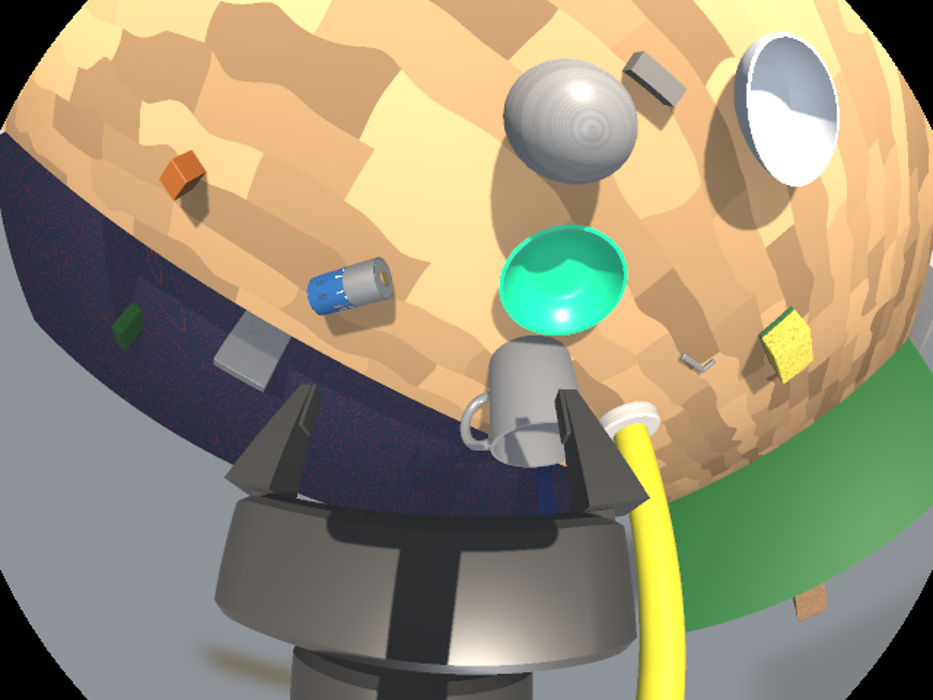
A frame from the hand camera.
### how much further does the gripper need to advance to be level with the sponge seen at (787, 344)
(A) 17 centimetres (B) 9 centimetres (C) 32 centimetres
B

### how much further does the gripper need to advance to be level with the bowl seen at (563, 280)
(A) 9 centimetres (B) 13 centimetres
B

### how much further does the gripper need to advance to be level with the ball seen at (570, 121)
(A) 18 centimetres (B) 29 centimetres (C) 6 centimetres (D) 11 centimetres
C

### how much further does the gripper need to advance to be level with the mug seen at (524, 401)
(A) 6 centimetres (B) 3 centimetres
A

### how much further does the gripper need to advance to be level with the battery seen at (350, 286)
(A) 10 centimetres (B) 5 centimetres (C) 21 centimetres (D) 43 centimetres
A

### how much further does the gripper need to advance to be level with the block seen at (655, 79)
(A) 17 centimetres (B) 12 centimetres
B

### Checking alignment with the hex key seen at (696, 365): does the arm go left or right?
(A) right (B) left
A

